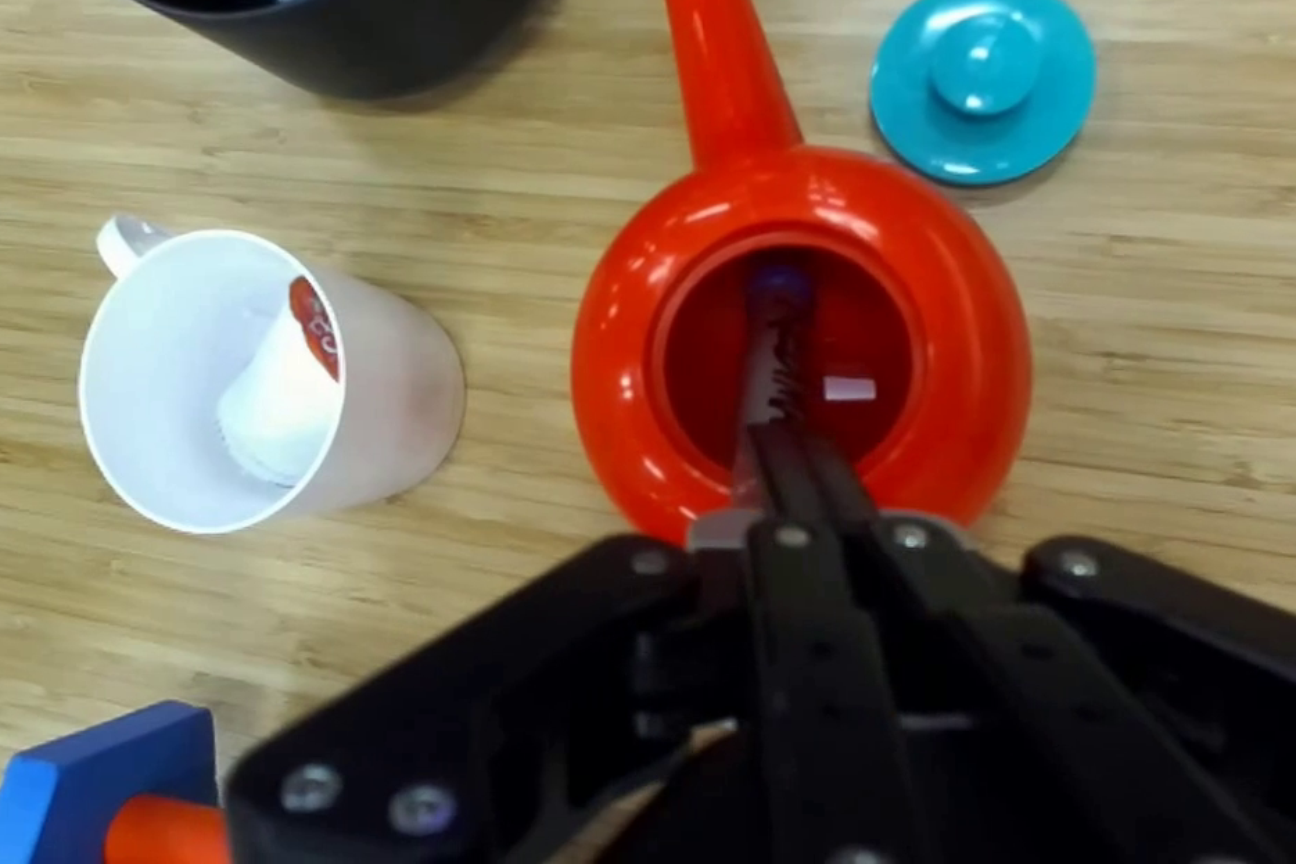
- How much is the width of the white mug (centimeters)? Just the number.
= 6.8
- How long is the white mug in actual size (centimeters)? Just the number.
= 9.7
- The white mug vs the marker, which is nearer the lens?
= marker
